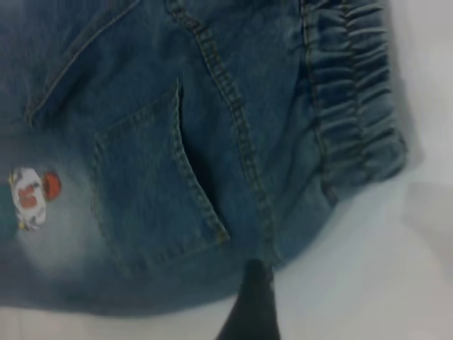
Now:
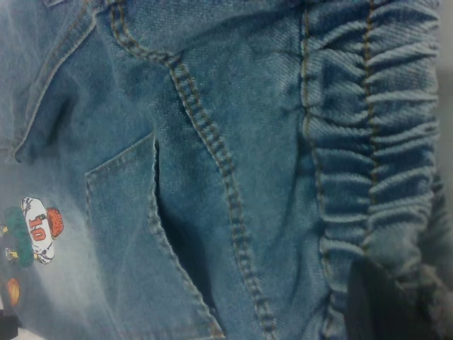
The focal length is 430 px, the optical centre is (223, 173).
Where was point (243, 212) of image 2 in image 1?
[250, 133]
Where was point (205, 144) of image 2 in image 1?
[220, 89]
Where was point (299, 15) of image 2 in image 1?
out of view
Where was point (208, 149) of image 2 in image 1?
[222, 93]
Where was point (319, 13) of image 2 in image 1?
out of view
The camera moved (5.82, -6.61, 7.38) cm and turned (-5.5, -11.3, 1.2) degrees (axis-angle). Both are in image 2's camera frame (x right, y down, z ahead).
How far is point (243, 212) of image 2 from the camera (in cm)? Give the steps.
Same point in image 1: (250, 133)
Lens distortion: small
Without the rotation = (250, 133) rotated by (5.5, 11.3, -1.2) degrees = (337, 87)
Disparity in y = 87 - 212 = -125 px
Pixels from centre = 87 - 173 = -86 px
Depth = (focal length * move down - pixels from centre * move ahead) / disparity = (430 * (-6.61) - (-86) * 7.38) / (-125) = (-2842.3 - (-634.68)) / (-125) = -2207.62 / (-125) = 17.7 cm
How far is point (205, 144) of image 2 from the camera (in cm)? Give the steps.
Same point in image 1: (220, 89)
Lens distortion: small
Without the rotation = (220, 89) rotated by (5.5, 11.3, -1.2) degrees = (305, 42)
Disparity in y = 42 - 144 = -102 px
Pixels from centre = 42 - 173 = -131 px
Depth = (focal length * move down - pixels from centre * move ahead) / disparity = (430 * (-6.61) - (-131) * 7.38) / (-102) = (-2842.3 - (-966.78)) / (-102) = -1875.52 / (-102) = 18.4 cm
